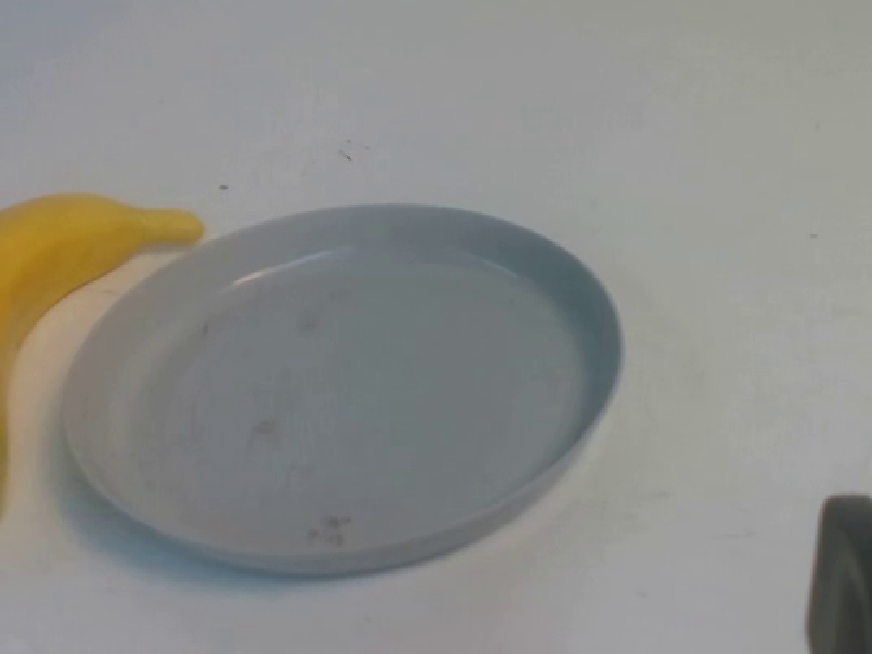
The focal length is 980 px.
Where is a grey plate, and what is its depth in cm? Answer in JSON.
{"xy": [342, 391], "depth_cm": 33.5}
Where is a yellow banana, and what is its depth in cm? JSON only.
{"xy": [62, 241], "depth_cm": 37.0}
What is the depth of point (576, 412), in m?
0.32
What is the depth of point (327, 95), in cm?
51.1
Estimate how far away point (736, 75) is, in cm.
52.6
